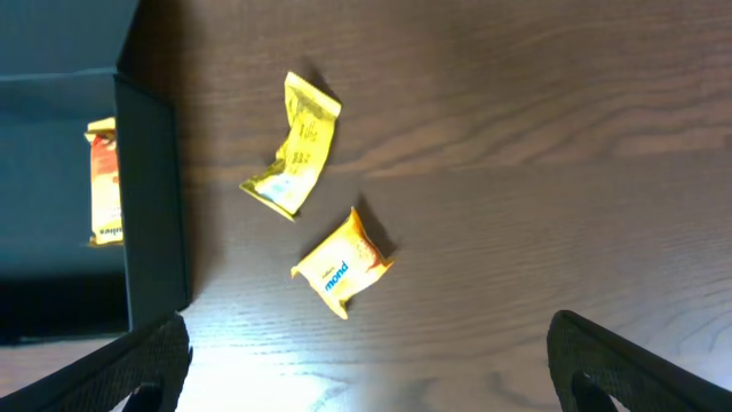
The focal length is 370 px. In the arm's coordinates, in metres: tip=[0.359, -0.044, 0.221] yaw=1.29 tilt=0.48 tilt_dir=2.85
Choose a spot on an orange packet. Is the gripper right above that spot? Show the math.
Orange packet: at (342, 262)
Spot straight below the gripper: (361, 261)
Offset right in the picture ~ -0.014 m
Offset up in the picture ~ -0.001 m
Picture right, in the arm's axes = (cos(yaw), sin(yaw)) = (cos(1.29), sin(1.29)) = (0.277, 0.961)
Picture up, in the arm's axes = (-sin(yaw), cos(yaw)) = (-0.961, 0.277)
Move = offset right * picture right + offset up * picture up = -0.014 * (0.277, 0.961) + (-0.001) * (-0.961, 0.277) = (-0.003, -0.014) m
Target = tip + move = (0.359, -0.044) + (-0.003, -0.014) = (0.356, -0.058) m
Length of the move = sqrt((-0.003)**2 + (-0.014)**2) = 0.014 m
Lined up (within 0.02 m)? 0.014 < 0.02, so yes
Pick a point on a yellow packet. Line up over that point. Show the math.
Yellow packet: at (295, 145)
Spot straight below the gripper: (361, 261)
Offset right in the picture ~ -0.052 m
Offset up in the picture ~ 0.091 m
Picture right, in the arm's axes = (cos(yaw), sin(yaw)) = (cos(1.29), sin(1.29)) = (0.277, 0.961)
Picture up, in the arm's axes = (-sin(yaw), cos(yaw)) = (-0.961, 0.277)
Move = offset right * picture right + offset up * picture up = -0.052 * (0.277, 0.961) + 0.091 * (-0.961, 0.277) = (-0.102, -0.025) m
Target = tip + move = (0.359, -0.044) + (-0.102, -0.025) = (0.257, -0.069) m
Length of the move = sqrt((-0.102)**2 + (-0.025)**2) = 0.105 m
Lined up already (within 0.02 m)? 0.105 >= 0.02, so no
